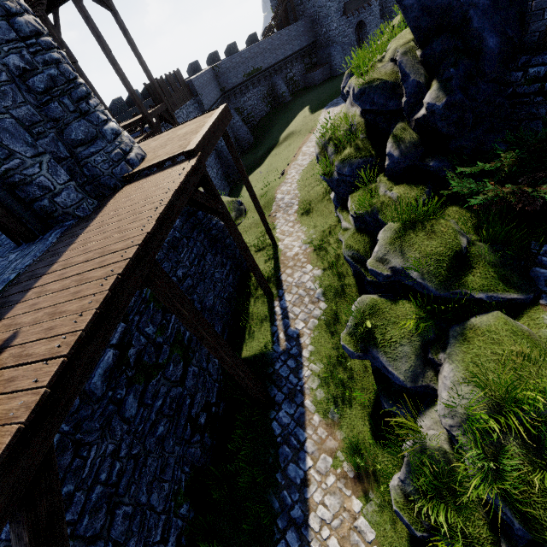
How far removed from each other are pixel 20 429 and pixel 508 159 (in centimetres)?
828

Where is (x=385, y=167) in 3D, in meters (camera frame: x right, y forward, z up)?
(3.26, 7.92, 3.08)

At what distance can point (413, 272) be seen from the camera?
6027 millimetres

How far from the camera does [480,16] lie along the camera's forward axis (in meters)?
6.21

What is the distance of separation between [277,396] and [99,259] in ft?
19.4

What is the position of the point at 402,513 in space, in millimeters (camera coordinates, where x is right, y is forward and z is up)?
(2195, 4668, -4092)

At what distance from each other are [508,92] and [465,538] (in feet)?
29.6

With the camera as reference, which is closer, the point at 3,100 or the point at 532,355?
the point at 532,355

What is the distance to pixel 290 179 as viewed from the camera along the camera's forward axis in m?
17.4

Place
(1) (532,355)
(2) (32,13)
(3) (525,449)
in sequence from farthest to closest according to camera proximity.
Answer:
(2) (32,13), (1) (532,355), (3) (525,449)

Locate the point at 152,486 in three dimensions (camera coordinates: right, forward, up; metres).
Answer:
(-2.51, 5.68, -4.43)

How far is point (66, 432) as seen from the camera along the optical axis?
15.8 ft

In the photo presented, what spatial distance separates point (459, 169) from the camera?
618 centimetres

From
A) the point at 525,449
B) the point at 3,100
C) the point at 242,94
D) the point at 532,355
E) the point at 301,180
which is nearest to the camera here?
the point at 525,449

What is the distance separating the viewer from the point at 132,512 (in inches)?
203

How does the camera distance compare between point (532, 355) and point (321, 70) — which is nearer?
point (532, 355)

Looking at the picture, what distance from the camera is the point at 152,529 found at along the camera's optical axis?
17.6ft

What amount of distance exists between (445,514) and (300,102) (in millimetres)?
37178

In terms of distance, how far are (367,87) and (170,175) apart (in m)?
6.59

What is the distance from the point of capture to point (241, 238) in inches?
347

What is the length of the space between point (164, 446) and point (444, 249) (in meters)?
7.58

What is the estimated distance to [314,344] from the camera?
28.4 ft
